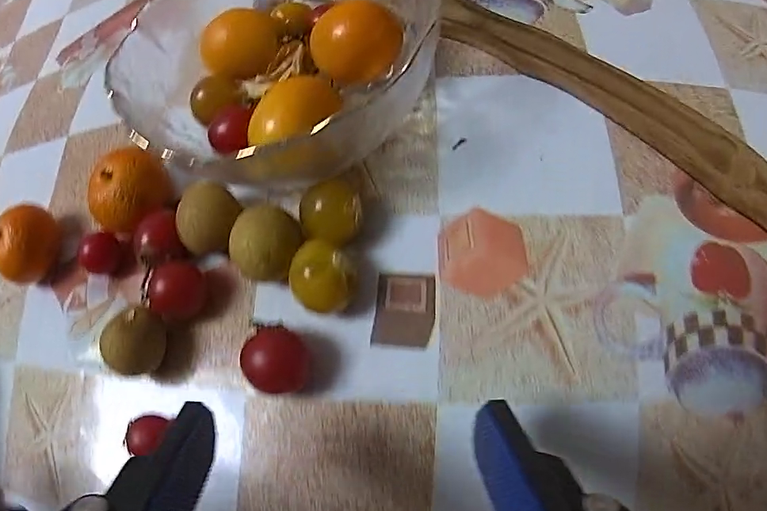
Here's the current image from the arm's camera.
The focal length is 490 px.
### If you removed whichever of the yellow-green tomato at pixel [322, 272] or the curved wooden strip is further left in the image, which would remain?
the curved wooden strip

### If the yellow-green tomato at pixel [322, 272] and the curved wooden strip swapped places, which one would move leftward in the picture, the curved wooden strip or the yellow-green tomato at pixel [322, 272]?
the curved wooden strip

